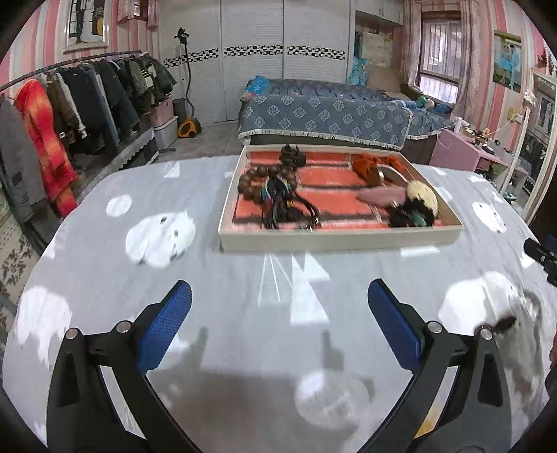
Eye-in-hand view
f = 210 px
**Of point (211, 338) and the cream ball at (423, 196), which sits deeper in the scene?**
The farther one is the cream ball at (423, 196).

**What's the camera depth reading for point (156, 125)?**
Point (156, 125) sits about 2.169 metres away.

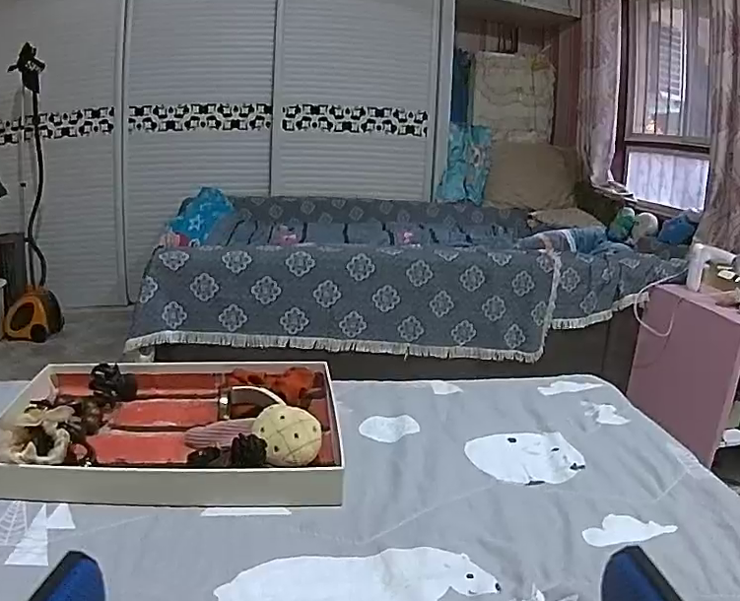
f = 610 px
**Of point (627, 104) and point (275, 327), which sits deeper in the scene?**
The farther one is point (627, 104).

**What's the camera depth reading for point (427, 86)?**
Point (427, 86) sits about 3.668 metres away.

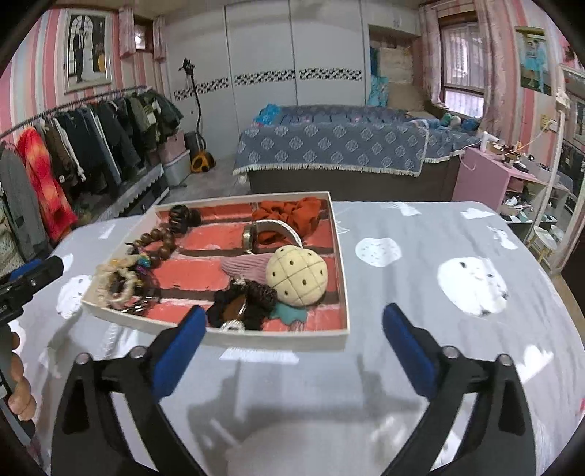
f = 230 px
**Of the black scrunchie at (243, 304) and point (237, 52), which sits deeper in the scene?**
The farther one is point (237, 52).

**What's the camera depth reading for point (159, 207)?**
Point (159, 207) sits about 0.376 metres away.

